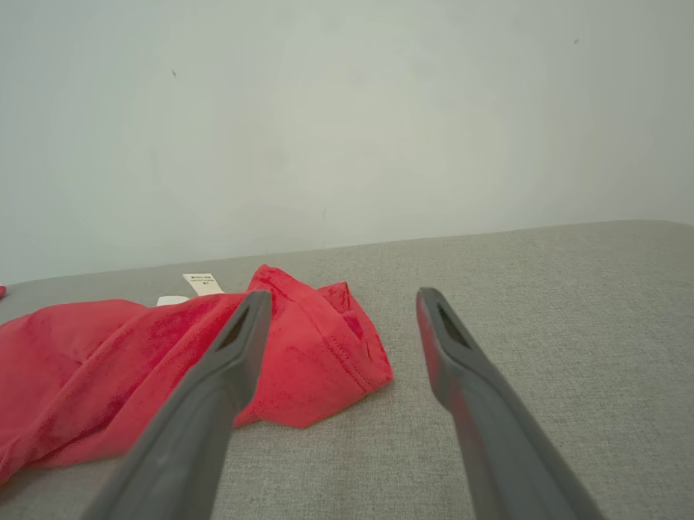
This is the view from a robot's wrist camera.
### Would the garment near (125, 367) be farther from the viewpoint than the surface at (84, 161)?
No.

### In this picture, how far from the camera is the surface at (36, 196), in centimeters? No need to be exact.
68 centimeters.

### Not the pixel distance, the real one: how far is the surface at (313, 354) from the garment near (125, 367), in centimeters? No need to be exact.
12 centimeters.

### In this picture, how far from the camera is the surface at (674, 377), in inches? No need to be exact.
8 inches.

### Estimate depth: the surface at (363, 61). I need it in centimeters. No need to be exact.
52 centimeters.

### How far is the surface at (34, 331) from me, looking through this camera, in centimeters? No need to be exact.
28 centimeters.

